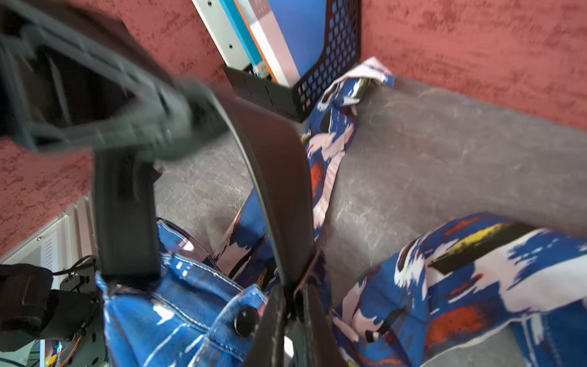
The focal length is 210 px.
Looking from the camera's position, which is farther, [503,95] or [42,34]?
[503,95]

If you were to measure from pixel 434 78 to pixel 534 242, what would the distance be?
35.3cm

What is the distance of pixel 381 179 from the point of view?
1.238 feet

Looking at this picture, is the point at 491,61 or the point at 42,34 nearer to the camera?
the point at 42,34

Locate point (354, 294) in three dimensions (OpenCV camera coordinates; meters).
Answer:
(0.083, 0.141, 0.292)

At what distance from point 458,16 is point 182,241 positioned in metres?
0.551

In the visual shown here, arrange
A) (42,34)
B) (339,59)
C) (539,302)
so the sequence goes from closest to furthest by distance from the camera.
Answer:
(42,34) < (539,302) < (339,59)

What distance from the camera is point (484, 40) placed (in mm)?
354

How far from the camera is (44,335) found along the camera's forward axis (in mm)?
312

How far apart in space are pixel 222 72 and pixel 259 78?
0.677ft

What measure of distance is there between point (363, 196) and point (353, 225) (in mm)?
52

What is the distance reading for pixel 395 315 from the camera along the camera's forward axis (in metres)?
0.250

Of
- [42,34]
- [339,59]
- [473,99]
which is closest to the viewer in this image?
[42,34]

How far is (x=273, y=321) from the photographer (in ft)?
0.237

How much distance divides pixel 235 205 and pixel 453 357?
0.377 metres

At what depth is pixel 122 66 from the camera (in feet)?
0.307

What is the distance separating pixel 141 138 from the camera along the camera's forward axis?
10.7 centimetres

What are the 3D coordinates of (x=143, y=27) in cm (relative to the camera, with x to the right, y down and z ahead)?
(-32.5, -31.6, 44.9)

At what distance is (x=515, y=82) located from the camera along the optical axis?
360mm

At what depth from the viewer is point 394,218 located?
1.107ft

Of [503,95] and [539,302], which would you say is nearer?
[539,302]

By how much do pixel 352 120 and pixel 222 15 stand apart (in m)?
0.364

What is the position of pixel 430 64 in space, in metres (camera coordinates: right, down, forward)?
(0.290, -0.235, 0.443)
